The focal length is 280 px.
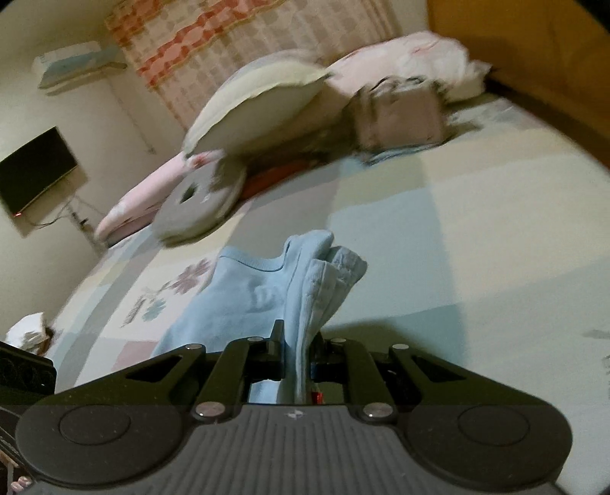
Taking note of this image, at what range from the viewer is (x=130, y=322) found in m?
0.563

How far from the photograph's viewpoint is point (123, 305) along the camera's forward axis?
652 millimetres

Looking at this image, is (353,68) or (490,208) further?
(353,68)

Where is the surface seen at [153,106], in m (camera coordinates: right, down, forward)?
(-1.457, -1.604, 2.349)

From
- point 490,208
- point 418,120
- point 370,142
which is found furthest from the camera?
point 370,142

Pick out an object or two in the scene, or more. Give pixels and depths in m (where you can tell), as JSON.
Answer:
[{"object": "garment", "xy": [244, 301]}, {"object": "dark television", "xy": [34, 171]}, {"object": "patchwork sheet", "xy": [457, 248], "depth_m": 0.287}]

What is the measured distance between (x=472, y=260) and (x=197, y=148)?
659 mm

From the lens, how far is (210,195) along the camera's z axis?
71.3 cm

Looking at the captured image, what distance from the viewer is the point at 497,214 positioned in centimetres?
28.7

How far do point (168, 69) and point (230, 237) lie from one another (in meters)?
2.518

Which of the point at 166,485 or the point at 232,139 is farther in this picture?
the point at 232,139

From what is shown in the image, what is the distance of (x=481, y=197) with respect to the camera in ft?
1.062

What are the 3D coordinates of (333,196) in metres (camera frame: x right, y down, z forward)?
(0.072, -0.123, 0.520)

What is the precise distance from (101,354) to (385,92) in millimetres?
848

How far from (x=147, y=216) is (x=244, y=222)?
2.577 feet

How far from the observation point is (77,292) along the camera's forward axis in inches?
45.29

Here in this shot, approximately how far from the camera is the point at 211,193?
71.8cm

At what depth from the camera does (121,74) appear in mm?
2071
